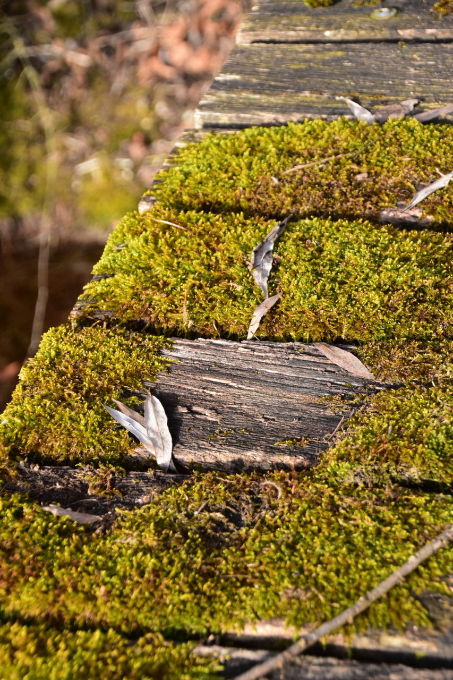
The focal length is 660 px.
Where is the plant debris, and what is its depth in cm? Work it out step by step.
Pixel: (265, 256)
Opposite edges: (256, 284), (290, 215)
Apparent span = √((290 - 256)² + (284 - 215)²) = 77 px
Actual span ≈ 7.5 cm
Depth = focal length × actual span / apparent span = 660 × 7.5 / 77 = 64.3 cm
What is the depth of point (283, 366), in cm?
58.5
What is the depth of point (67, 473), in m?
0.528
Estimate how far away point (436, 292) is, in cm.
60.1
